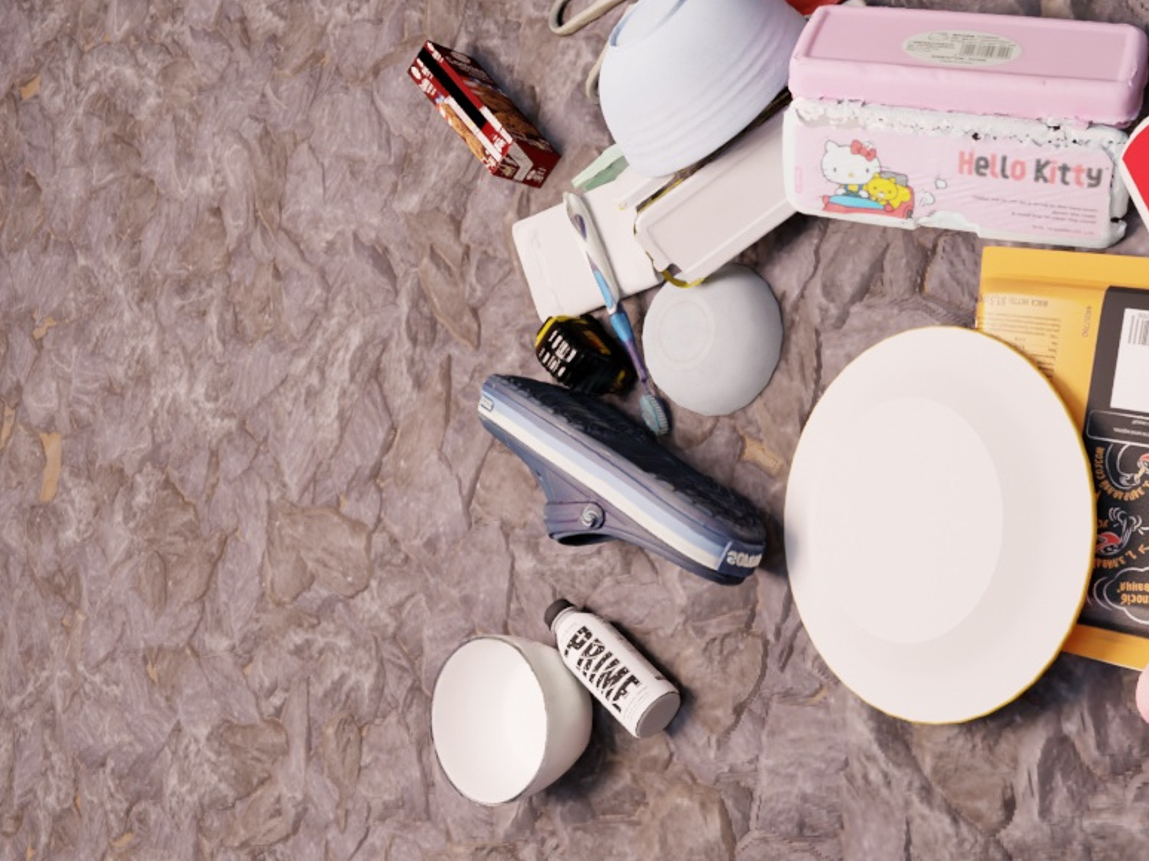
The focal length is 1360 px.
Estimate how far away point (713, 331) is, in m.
0.899
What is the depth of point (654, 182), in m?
0.945
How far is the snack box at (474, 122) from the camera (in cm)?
106.3
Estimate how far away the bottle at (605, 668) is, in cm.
93.2
